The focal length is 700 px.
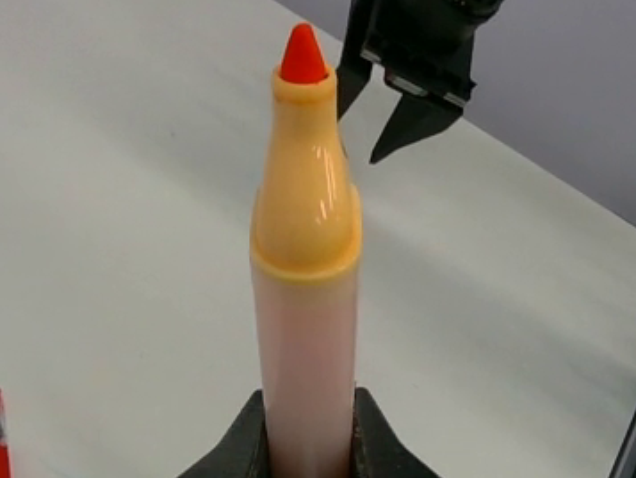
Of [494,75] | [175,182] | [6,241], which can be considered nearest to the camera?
[6,241]

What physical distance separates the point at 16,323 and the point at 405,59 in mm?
290

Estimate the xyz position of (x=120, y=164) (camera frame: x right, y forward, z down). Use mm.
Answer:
(-150, 539, -55)

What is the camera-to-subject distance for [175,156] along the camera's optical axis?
22.29 inches

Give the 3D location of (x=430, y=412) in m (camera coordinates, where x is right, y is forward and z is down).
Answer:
(0.074, 0.450, 0.114)

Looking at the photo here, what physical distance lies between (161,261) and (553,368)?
297mm

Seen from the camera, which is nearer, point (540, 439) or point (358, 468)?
point (358, 468)

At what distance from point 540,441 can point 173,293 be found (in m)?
0.266

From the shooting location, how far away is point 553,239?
63.9 cm

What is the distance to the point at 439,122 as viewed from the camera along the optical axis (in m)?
0.490

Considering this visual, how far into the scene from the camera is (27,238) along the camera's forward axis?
45.9 cm

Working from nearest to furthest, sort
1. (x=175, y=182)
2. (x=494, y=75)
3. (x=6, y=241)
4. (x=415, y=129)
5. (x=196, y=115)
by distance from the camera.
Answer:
1. (x=6, y=241)
2. (x=415, y=129)
3. (x=175, y=182)
4. (x=196, y=115)
5. (x=494, y=75)

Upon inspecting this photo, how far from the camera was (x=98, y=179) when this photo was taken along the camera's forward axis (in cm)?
52.0

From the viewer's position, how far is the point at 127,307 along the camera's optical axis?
44.1 cm

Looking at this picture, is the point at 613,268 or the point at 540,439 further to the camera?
the point at 613,268

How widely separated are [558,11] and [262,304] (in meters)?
0.722

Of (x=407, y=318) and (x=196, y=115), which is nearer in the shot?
(x=407, y=318)

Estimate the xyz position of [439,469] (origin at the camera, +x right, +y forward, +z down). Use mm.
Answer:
(75, 418, 142)

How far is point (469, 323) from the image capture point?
523 mm

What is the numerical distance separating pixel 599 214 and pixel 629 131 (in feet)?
0.348

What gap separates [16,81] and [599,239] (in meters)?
0.532

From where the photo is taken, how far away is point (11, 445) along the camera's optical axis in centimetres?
35.2

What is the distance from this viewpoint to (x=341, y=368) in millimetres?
101
